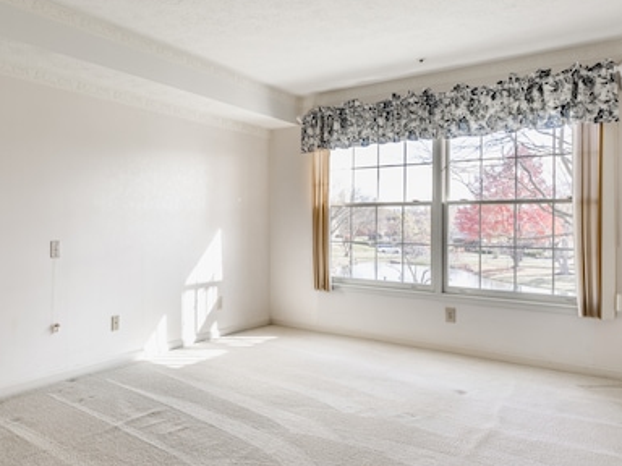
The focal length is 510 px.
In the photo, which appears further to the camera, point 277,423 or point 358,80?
point 358,80

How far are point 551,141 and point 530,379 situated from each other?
1851mm

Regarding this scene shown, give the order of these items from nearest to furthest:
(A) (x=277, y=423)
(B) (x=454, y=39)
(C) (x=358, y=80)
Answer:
(A) (x=277, y=423) < (B) (x=454, y=39) < (C) (x=358, y=80)

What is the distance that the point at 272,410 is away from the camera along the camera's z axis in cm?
320

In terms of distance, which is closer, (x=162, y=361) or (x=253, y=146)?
(x=162, y=361)

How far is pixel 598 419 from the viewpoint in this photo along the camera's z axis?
3361mm

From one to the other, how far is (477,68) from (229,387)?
131 inches

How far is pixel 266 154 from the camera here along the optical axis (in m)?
5.72

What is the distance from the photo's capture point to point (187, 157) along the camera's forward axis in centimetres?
466

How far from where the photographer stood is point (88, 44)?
123 inches

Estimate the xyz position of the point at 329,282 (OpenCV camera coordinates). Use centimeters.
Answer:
(16, 50, 533)

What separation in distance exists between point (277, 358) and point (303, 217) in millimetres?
1707

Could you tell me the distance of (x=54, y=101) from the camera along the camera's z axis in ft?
11.3

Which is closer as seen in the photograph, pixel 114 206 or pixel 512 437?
pixel 512 437

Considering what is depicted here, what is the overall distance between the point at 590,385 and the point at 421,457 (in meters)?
1.93

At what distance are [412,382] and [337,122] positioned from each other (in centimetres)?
257

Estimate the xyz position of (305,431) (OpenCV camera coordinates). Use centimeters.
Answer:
(-5, 110, 291)

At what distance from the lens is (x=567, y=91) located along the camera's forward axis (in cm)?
415

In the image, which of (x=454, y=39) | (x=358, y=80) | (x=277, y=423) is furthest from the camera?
(x=358, y=80)

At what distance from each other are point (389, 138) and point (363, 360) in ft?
6.65

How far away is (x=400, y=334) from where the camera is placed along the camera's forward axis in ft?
16.5

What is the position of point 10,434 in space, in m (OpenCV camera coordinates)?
(-1.62, 1.10, 2.60)

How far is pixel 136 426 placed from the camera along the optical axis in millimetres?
2826
